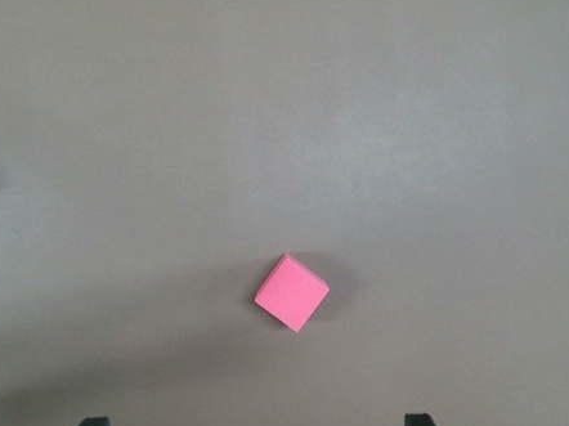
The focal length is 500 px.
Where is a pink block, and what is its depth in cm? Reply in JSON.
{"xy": [291, 292], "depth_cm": 54.2}
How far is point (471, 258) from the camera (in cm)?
59.7
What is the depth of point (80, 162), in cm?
58.9
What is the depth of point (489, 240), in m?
0.596
